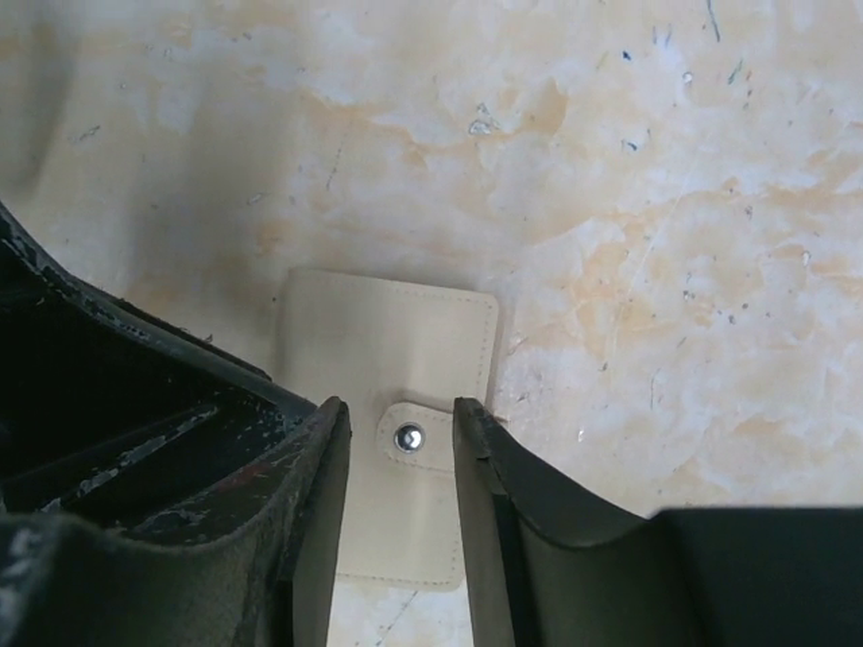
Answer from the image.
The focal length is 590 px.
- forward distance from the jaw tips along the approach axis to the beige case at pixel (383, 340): 5 centimeters
